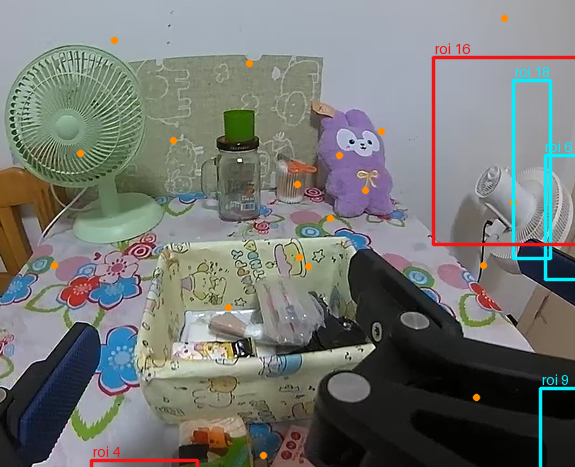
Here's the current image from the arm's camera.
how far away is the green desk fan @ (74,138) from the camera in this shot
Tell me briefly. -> The green desk fan @ (74,138) sits 36.8 cm from the camera.
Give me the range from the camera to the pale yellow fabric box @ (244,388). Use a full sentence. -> Along the camera's viewing axis, the pale yellow fabric box @ (244,388) is 22.2 cm out.
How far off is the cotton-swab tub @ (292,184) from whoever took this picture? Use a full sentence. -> The cotton-swab tub @ (292,184) lies at roughly 64.3 cm from the camera.
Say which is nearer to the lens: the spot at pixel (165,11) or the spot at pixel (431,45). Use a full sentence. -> Checking the spot at pixel (165,11) against the spot at pixel (431,45), the one with less depth is the spot at pixel (165,11).
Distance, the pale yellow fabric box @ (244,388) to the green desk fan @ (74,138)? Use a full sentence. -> Measured point to point, the pale yellow fabric box @ (244,388) and the green desk fan @ (74,138) are 37.8 cm apart.
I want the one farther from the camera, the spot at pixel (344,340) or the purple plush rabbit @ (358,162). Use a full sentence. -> Between the purple plush rabbit @ (358,162) and the spot at pixel (344,340), the one that lies farther from the camera is the purple plush rabbit @ (358,162).
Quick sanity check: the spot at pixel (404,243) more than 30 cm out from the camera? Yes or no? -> yes
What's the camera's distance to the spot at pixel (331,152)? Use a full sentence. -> The camera is separated from the spot at pixel (331,152) by 62.3 cm.
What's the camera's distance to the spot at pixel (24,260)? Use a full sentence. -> As far as I can tell, the spot at pixel (24,260) is 62.9 cm from the camera.
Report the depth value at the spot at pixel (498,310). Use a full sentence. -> Along the camera's viewing axis, the spot at pixel (498,310) is 40.3 cm out.
